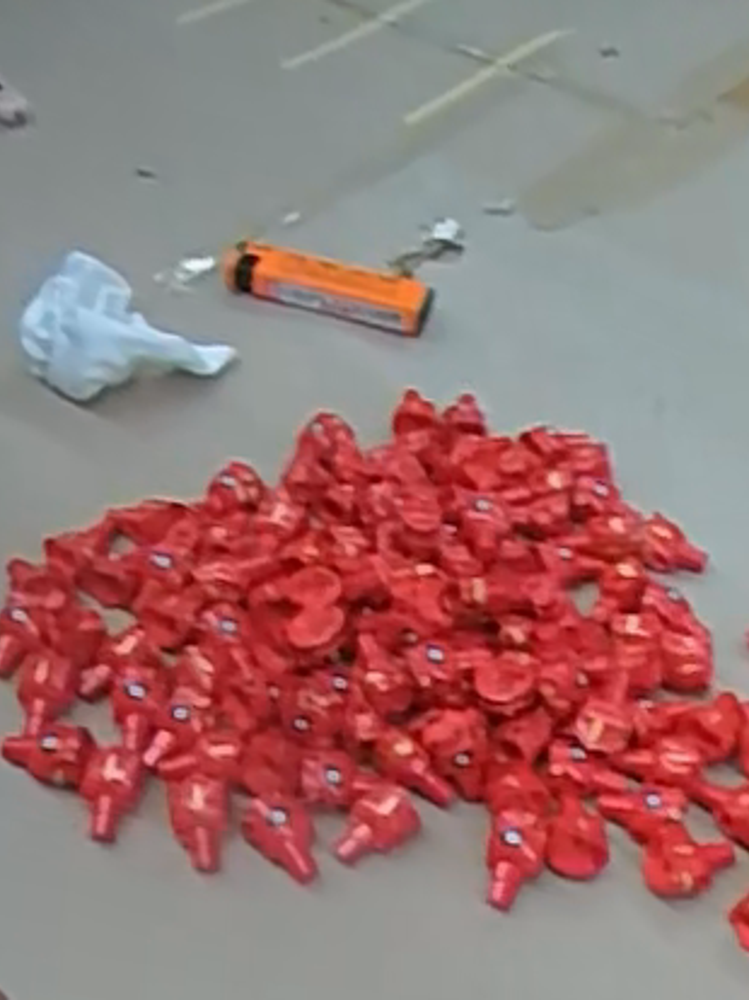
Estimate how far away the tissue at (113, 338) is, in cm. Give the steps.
Edges: (62, 259), (227, 368)
Physical span ≈ 7.1 cm
Span in the image = √((227 − 62)² + (368 − 259)²) = 198 px
Focal length ≈ 1460 px
Distance = focal length × physical span / span in the image = 1460 × 7.1 / 198 = 52.4 cm
